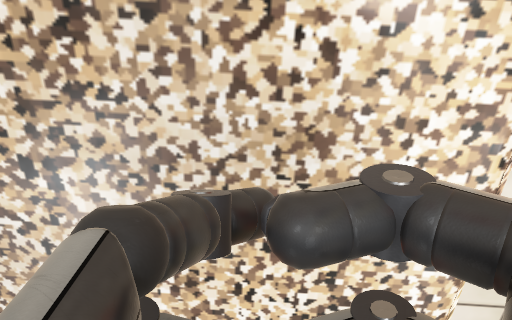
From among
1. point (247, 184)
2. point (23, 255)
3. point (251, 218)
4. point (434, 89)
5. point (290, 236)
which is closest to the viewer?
point (290, 236)

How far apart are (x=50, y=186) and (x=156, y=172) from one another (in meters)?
0.05

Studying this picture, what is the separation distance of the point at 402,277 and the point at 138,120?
0.456ft

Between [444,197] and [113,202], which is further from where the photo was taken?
[113,202]

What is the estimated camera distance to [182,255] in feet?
0.29

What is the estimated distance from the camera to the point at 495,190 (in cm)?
17.8

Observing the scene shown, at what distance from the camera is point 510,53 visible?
5.82 inches

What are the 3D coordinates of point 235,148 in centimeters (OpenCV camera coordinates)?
(-0.8, -0.5, 17.2)

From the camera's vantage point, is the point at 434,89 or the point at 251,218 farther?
the point at 434,89

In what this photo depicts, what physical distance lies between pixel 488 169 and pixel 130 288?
15.3 centimetres

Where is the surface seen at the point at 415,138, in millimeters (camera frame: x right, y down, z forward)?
(61, -8, 166)

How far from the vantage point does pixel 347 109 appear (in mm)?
161

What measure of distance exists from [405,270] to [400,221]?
0.12 metres

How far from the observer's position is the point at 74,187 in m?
0.18

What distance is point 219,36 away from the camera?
149mm

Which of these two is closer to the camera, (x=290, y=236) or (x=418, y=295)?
(x=290, y=236)

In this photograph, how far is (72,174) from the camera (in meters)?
0.18

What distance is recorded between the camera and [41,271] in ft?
0.22

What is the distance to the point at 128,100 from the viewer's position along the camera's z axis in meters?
0.16

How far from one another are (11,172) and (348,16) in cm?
14.9

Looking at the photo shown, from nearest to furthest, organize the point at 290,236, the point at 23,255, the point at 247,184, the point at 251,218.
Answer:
the point at 290,236, the point at 251,218, the point at 247,184, the point at 23,255

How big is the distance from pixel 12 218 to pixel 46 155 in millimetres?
41

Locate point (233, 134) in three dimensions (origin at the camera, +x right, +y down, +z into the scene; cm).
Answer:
(-0.9, -1.0, 16.9)
